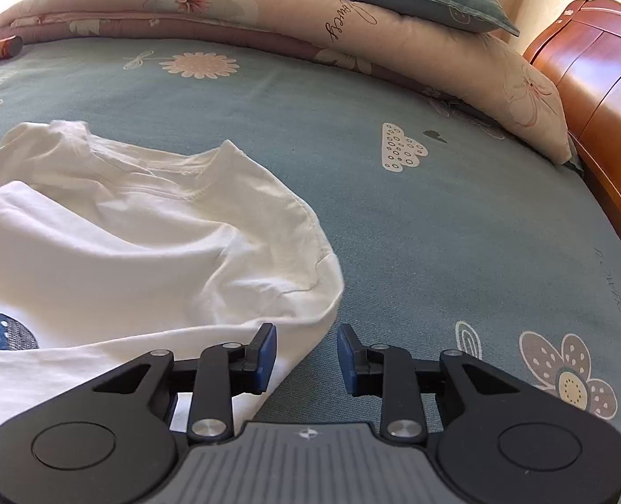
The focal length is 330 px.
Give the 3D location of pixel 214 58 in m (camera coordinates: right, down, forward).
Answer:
(-0.185, -0.377, 0.548)

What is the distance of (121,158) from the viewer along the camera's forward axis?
0.817 feet

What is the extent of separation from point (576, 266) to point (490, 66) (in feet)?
1.49

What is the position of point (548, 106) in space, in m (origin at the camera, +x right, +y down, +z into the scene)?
(0.538, -0.330, 0.554)

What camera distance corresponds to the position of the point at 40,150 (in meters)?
0.22

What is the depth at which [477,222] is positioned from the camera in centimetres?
35.2

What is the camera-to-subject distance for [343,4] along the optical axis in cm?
53.4

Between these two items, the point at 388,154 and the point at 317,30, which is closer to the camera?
the point at 388,154

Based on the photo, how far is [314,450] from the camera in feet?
0.17

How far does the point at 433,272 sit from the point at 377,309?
7.5cm

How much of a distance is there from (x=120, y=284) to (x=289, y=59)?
0.61 m

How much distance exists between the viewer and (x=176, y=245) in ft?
0.70

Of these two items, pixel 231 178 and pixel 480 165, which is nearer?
pixel 231 178

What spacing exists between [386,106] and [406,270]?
1.204 ft

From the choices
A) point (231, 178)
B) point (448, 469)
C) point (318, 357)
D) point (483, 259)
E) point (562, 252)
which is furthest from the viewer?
point (562, 252)

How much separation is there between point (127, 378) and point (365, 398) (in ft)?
0.53

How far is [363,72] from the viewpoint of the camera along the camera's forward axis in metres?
0.63

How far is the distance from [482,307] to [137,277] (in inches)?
10.99

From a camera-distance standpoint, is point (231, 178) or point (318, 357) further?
point (231, 178)

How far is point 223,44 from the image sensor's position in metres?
0.62

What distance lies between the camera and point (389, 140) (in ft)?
1.42

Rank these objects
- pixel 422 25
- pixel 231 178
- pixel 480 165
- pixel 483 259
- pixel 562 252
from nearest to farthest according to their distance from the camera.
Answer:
1. pixel 231 178
2. pixel 483 259
3. pixel 562 252
4. pixel 480 165
5. pixel 422 25

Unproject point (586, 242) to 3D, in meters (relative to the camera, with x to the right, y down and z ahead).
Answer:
(0.448, -0.016, 0.399)
